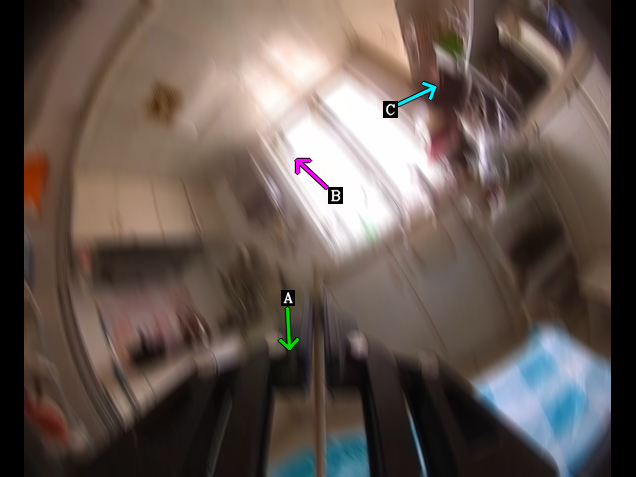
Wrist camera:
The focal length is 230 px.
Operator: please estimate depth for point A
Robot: 0.3 feet
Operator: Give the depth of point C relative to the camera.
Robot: 3.6 feet
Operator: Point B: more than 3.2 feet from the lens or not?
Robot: yep
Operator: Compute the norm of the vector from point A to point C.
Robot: 5.6 feet
